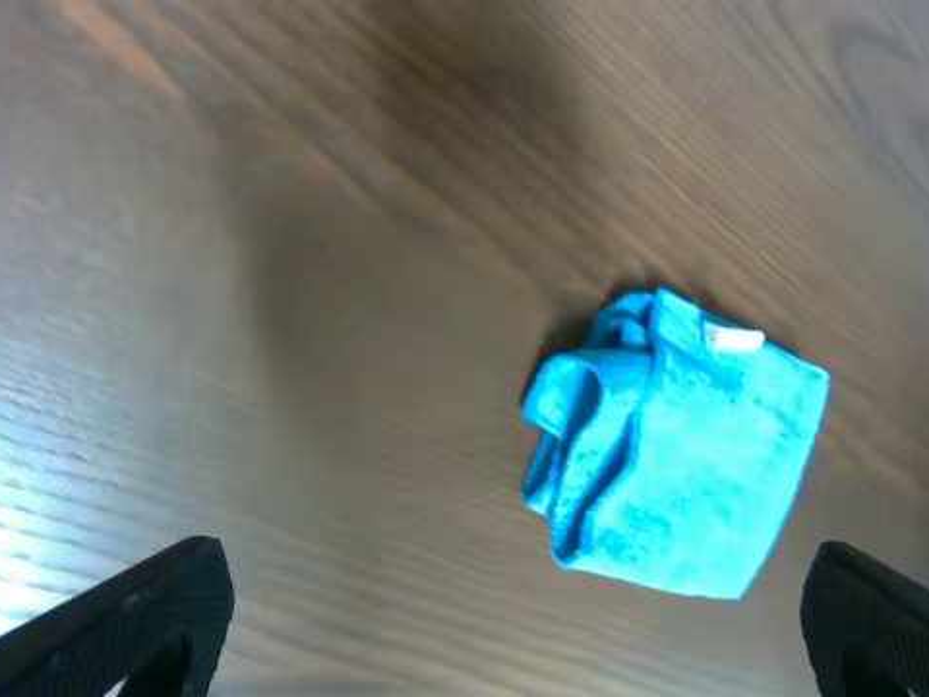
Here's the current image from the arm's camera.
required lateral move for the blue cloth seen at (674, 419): right
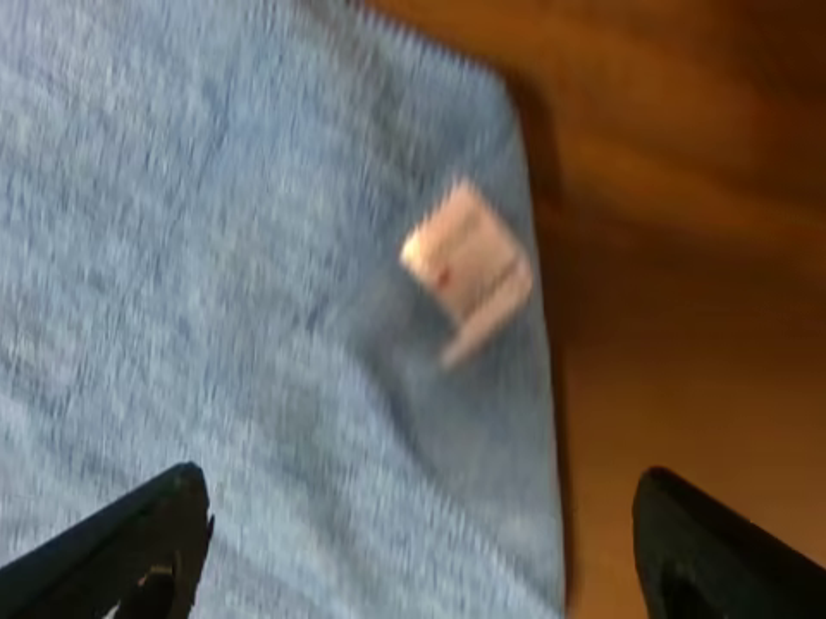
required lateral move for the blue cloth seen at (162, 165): left
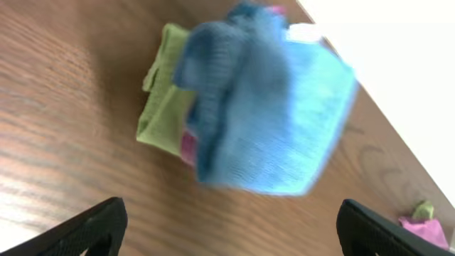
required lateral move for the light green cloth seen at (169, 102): left
